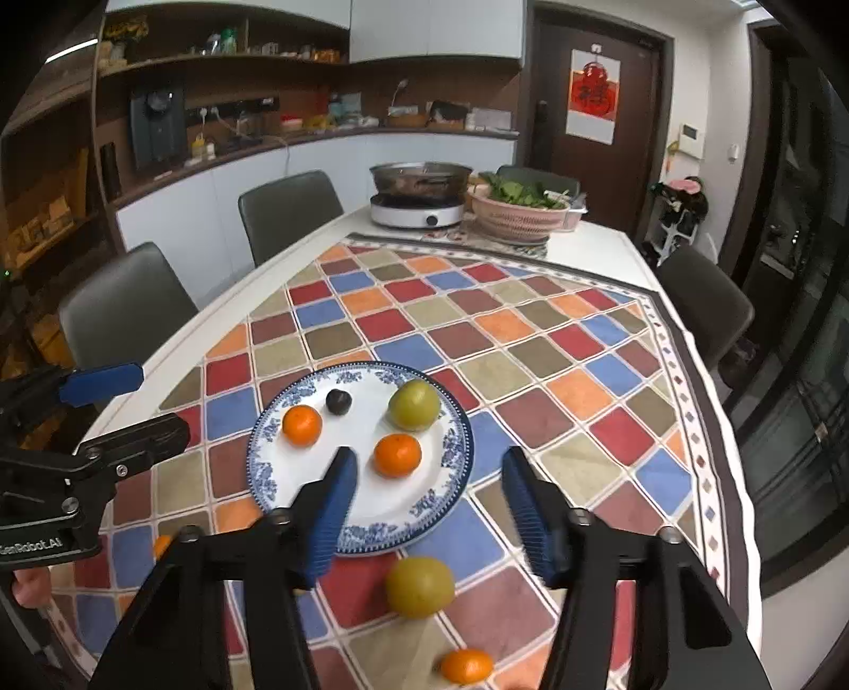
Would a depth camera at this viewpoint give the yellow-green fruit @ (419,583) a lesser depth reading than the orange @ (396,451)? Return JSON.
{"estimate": "yes"}
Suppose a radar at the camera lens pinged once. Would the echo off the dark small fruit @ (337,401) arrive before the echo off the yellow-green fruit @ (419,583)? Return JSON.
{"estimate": "no"}
